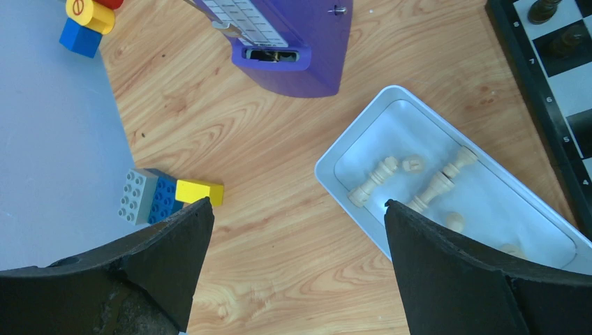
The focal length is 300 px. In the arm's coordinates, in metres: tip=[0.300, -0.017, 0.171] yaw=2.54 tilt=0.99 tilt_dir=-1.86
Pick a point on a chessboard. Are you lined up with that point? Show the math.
Chessboard: at (547, 45)
Spot straight below the gripper: (363, 194)
Error right in the picture ≈ 0.137 m
Error up in the picture ≈ 0.115 m
Picture right, in the arm's axes = (cos(yaw), sin(yaw)) = (cos(2.54), sin(2.54)) = (-0.824, 0.566)
Picture up, in the arm's axes = (-sin(yaw), cos(yaw)) = (-0.566, -0.824)
Move = error right * picture right + error up * picture up = 0.137 * (-0.824, 0.566) + 0.115 * (-0.566, -0.824) = (-0.178, -0.017) m
Goal = tip + move = (0.300, -0.017) + (-0.178, -0.017) = (0.122, -0.034) m
Length of the move = sqrt((-0.178)^2 + (-0.017)^2) = 0.179 m
Lined up (within 0.02 m)? 0.179 >= 0.02, so no
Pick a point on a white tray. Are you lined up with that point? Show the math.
White tray: at (399, 129)
Spot straight below the gripper: (363, 194)
Error right in the picture ≈ 0.029 m
Error up in the picture ≈ 0.060 m
Picture right, in the arm's axes = (cos(yaw), sin(yaw)) = (cos(2.54), sin(2.54)) = (-0.824, 0.566)
Picture up, in the arm's axes = (-sin(yaw), cos(yaw)) = (-0.566, -0.824)
Move = error right * picture right + error up * picture up = 0.029 * (-0.824, 0.566) + 0.060 * (-0.566, -0.824) = (-0.058, -0.033) m
Goal = tip + move = (0.300, -0.017) + (-0.058, -0.033) = (0.242, -0.050) m
Length of the move = sqrt((-0.058)^2 + (-0.033)^2) = 0.067 m
Lined up (within 0.02 m)? 0.067 >= 0.02, so no
